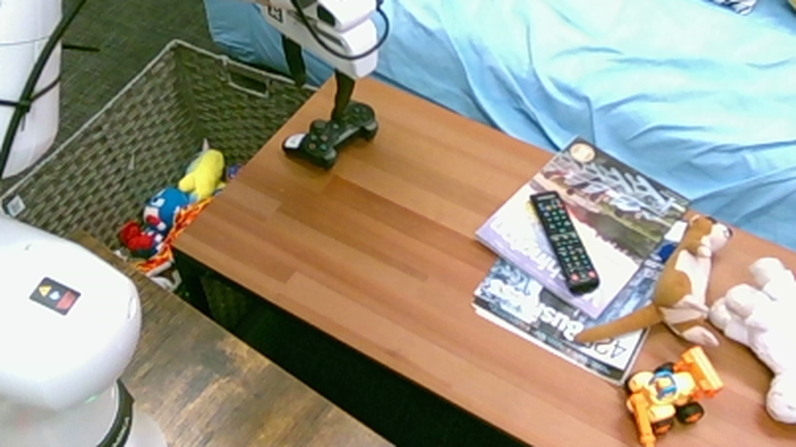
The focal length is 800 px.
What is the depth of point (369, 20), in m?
1.032
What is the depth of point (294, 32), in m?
1.112
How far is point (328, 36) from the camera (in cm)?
105.8
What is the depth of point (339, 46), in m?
1.049
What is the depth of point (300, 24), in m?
1.091
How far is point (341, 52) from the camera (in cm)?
105.3
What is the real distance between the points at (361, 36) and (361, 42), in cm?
0.8
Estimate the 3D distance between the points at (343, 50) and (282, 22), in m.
0.125
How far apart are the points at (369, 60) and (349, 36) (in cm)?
5.2
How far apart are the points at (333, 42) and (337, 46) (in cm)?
0.8
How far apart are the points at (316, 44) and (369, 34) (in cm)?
9.2
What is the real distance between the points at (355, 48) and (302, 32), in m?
0.110
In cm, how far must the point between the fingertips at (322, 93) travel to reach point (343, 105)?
5.0
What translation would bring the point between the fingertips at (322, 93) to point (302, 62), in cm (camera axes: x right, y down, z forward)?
-2.8, -4.6, -0.7
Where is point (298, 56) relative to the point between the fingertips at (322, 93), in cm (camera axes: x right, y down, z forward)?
-3.3, -5.3, -2.0
